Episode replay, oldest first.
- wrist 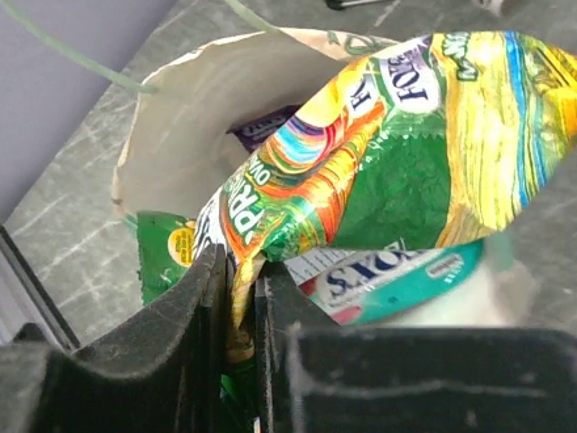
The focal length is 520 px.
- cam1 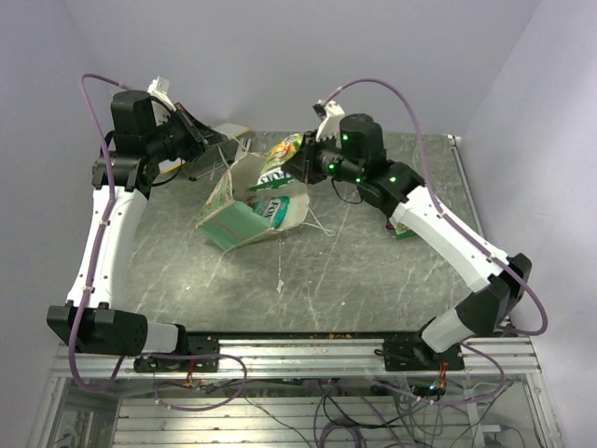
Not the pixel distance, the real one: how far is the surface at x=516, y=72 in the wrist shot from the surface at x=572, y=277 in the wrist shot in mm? ~348 mm.
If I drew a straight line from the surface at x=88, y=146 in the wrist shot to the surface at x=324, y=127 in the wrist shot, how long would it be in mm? ~610 mm.
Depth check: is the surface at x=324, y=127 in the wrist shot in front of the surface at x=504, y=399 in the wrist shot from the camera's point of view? No.
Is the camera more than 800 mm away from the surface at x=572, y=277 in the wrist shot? No.
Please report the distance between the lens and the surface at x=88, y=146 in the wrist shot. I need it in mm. ~666 mm.
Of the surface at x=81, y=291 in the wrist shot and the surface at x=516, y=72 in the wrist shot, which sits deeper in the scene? The surface at x=81, y=291 in the wrist shot.
